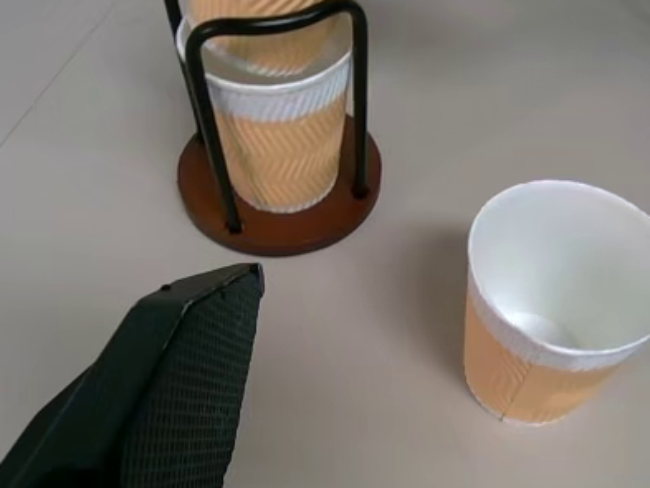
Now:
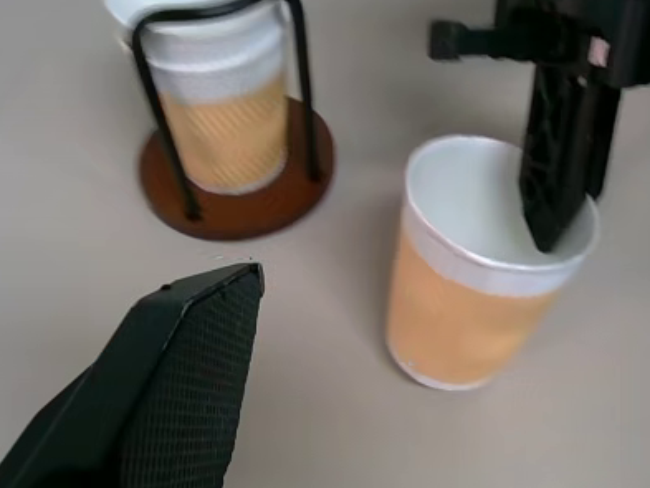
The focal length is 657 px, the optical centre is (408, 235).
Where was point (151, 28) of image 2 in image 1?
[210, 43]
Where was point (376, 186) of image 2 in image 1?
[426, 206]
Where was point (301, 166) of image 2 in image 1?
[348, 184]
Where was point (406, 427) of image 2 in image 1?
[461, 458]
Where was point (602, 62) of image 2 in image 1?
moved
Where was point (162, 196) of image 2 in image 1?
[204, 212]
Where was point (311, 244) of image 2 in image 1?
[357, 263]
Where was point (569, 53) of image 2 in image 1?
moved
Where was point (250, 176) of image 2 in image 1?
[298, 196]
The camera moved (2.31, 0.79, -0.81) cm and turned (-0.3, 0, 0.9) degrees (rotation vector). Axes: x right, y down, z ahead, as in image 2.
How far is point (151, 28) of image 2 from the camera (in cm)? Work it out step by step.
Match in image 1: (210, 43)
Lens distortion: small
Without the rotation = (210, 43) rotated by (0.3, 0, -0.9) degrees = (207, 42)
Parallax in x = 207 - 151 = 56 px
Pixels from centre = 207 - 408 = -201 px
Depth = (focal length * move right - pixels from centre * move ahead) / parallax = (657 * 2.31 - (-201) * (-0.81)) / 56 = (1517.67 - 162.81) / 56 = 1354.86 / 56 = 24.2 cm
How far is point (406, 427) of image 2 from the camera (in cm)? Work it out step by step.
Match in image 1: (461, 458)
Lens distortion: small
Without the rotation = (461, 458) rotated by (0.3, 0, -0.9) degrees = (464, 453)
Parallax in x = 464 - 406 = 58 px
Pixels from centre = 464 - 408 = 56 px
Depth = (focal length * move right - pixels from centre * move ahead) / parallax = (657 * 2.31 - 56 * (-0.81)) / 58 = (1517.67 - (-45.36)) / 58 = 1563.03 / 58 = 26.9 cm
